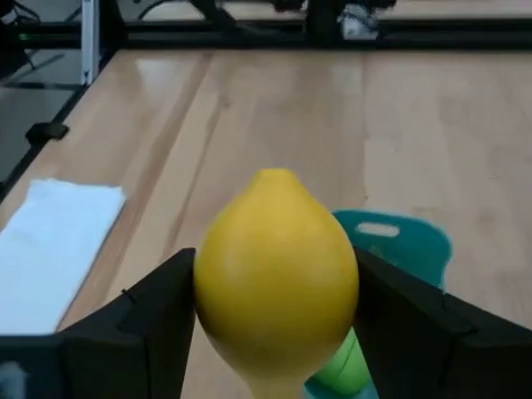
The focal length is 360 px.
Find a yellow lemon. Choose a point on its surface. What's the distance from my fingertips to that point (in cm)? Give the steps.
Where the fingertips would meet: at (271, 263), depth ≈ 10.9 cm
Yellow lemon: at (276, 283), depth ≈ 7.6 cm
Forward = object depth - fingertip depth = 7.6 - 10.9 = -3.3 cm
Right of the fingertips ≈ -0.2 cm
Down from the fingertips ≈ -0.1 cm
Straight-line distance = √(forward² + right² + down²) = √((-3.3)² + (-0.2)² + (-0.1)²) = 3.3 cm
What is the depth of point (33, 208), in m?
0.403
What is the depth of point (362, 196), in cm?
38.0
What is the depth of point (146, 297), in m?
0.072
